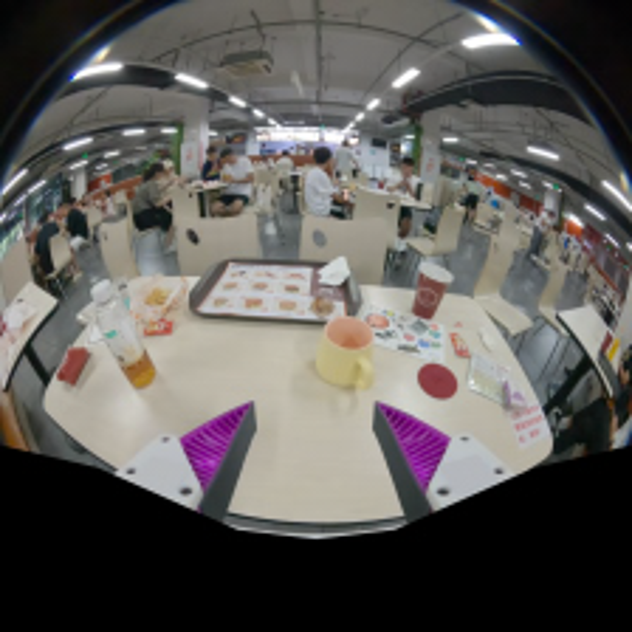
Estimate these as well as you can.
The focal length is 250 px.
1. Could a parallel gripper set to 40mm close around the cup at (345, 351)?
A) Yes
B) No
B
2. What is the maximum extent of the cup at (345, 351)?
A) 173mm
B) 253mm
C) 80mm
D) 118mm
D
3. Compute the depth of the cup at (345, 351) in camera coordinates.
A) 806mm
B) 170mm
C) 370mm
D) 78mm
C
